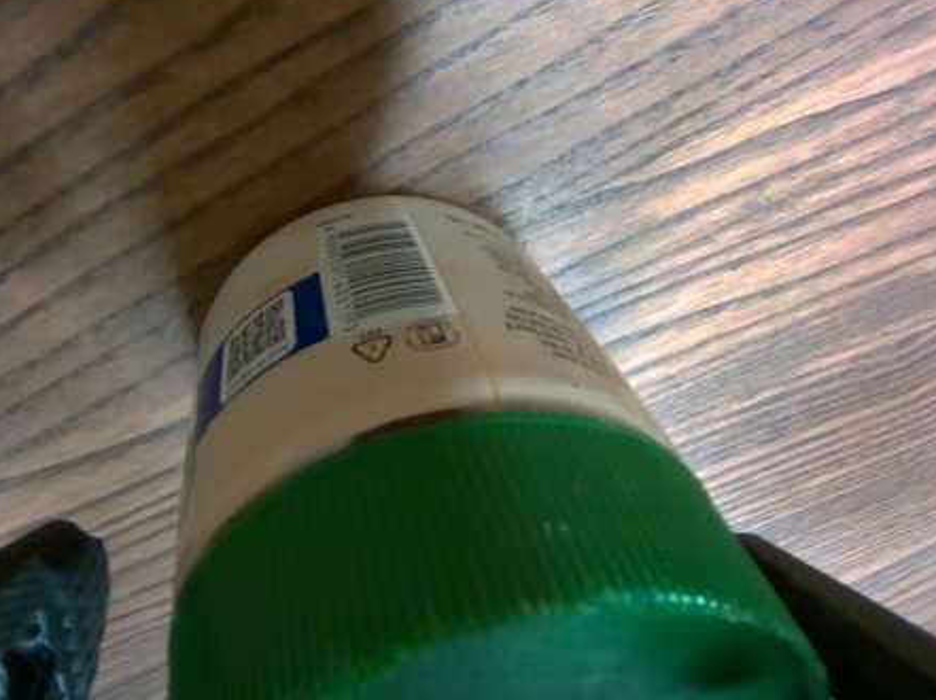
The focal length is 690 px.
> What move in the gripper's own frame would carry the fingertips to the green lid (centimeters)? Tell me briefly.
0.8 cm to the right, 3.2 cm up and 3.0 cm back.
